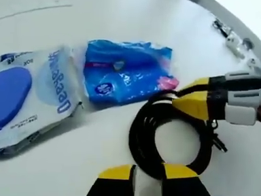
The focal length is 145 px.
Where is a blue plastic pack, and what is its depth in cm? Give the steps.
Position in the image: (125, 70)
Endpoints: (125, 42), (133, 102)
Size in pixels = sqrt((133 - 125)^2 + (102 - 42)^2) = 61 px
Actual size ≈ 7.3 cm
Depth = focal length * actual size / size in pixels = 145 * 7.3 / 61 = 17.4 cm
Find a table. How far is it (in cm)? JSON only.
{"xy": [115, 10], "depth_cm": 30.3}
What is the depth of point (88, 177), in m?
0.108
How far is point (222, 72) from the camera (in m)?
0.334
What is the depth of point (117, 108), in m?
0.159
